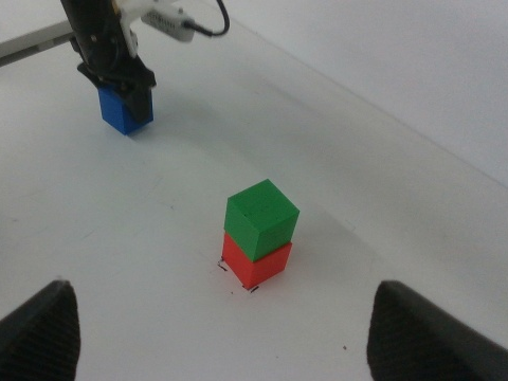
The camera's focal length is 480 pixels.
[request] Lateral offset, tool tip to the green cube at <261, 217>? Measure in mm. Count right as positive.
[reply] +52
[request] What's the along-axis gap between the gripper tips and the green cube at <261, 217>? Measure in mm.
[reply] 305
